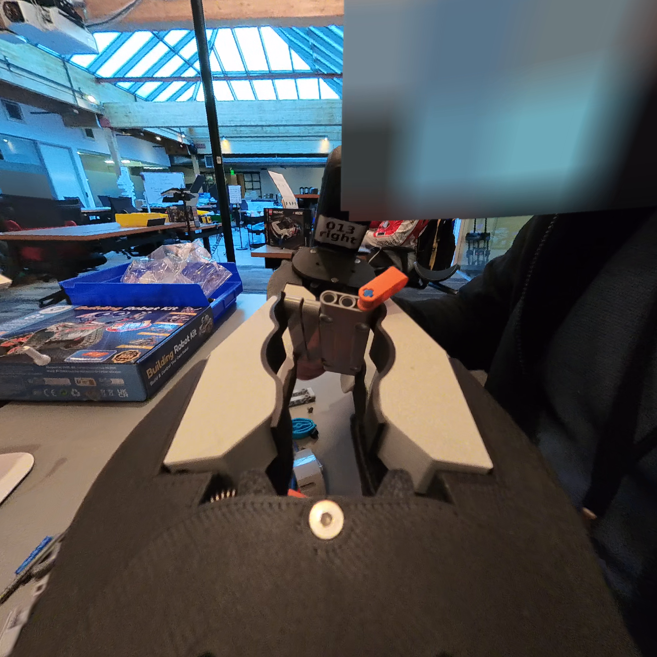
Prompt: Please identify which of the surface at (349, 409) and the surface at (22, 34) is nearest the camera.
Response: surface at (349, 409)

Prompt: Guess how far the surface at (221, 41) is from the lens. Answer in mm.
Response: 4997

Prompt: quick q: the surface at (395, 309) farther from cam than the surface at (177, 342)?
Response: No

Prompt: Could you estimate how far the surface at (42, 523) is from the camera, in mm?
Response: 231

Prompt: So how far away from us is the surface at (0, 6) in this picture, in mm?
Response: 2745

Prompt: How far is it from the surface at (395, 309) over to the surface at (177, 342), in mm?
Response: 415

Prompt: I need the actual distance from the surface at (42, 523) to the surface at (0, 6), not the on-screen one. Answer in mm.
Response: 5177

